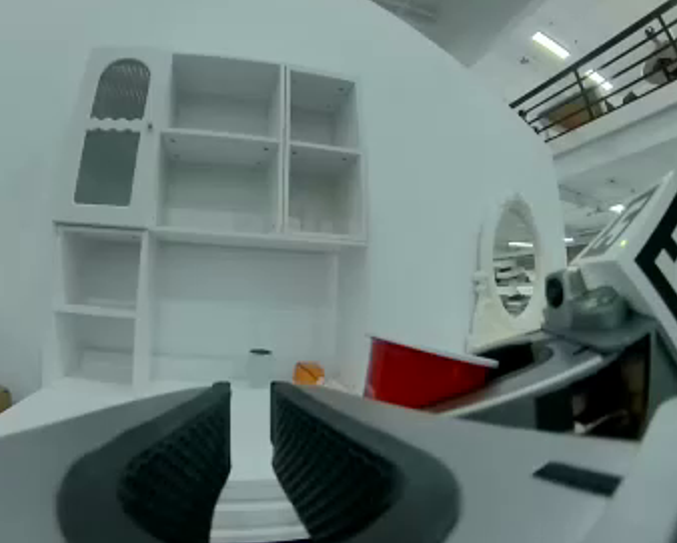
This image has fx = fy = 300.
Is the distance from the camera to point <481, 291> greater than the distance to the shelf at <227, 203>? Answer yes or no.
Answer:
Yes.
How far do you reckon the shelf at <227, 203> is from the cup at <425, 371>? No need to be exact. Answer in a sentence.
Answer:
From the shelf at <227, 203> to the cup at <425, 371> it is 105 cm.
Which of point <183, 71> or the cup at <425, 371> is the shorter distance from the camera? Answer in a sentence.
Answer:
Comparing point <183, 71> with the cup at <425, 371>, the nearer to the camera is the cup at <425, 371>.
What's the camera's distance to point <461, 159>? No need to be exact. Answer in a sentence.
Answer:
The distance from the camera to point <461, 159> is 155 cm.
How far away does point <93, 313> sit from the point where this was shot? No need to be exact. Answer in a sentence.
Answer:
From where the picture was taken, point <93, 313> is about 66 cm away.
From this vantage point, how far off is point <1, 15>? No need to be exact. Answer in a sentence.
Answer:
In camera coordinates, point <1, 15> has a depth of 56 cm.
